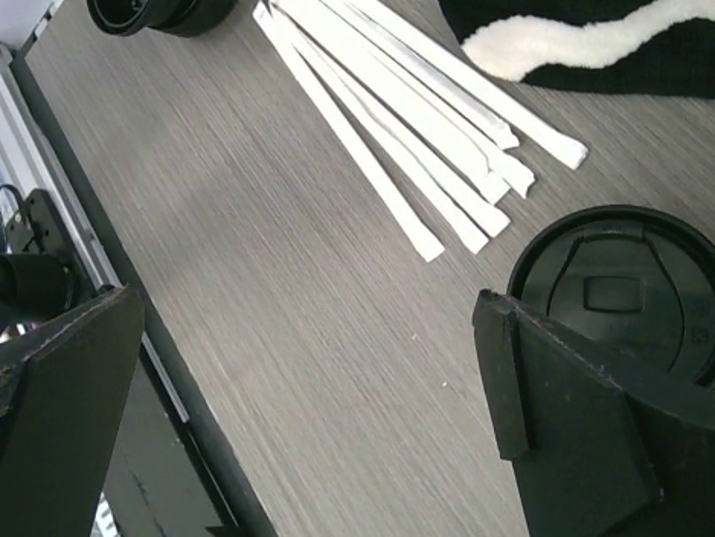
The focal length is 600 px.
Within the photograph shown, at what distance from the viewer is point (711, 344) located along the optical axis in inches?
8.95

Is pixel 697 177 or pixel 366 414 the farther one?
pixel 366 414

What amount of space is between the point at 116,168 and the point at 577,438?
1.642 feet

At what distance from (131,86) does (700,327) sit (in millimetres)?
469

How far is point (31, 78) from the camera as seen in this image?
1.965 feet

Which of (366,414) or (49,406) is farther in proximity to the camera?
(366,414)

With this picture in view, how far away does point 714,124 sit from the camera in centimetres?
31.5

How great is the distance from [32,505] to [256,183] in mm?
368

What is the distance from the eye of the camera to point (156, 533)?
488 mm

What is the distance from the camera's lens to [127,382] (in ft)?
0.456

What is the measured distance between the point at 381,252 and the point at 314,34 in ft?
0.544

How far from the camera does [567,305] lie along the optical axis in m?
0.249

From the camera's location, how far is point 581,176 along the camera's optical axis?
1.129ft

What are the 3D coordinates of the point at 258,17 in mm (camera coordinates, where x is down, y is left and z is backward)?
(-193, 76, -443)

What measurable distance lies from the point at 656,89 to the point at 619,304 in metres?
0.136

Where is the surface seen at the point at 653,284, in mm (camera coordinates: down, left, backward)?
(6, -113, -235)

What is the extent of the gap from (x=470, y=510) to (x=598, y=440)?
30.8cm

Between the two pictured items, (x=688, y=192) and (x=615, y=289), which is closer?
(x=615, y=289)

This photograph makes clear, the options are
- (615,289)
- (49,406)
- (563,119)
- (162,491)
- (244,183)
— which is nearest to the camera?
(49,406)

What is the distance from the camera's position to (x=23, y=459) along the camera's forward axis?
0.091 metres

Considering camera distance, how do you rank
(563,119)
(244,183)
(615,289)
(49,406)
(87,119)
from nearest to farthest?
(49,406) < (615,289) < (563,119) < (244,183) < (87,119)

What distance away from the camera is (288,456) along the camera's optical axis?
43.3cm

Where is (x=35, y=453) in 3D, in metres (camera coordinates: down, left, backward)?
(0.030, 0.052, -0.095)
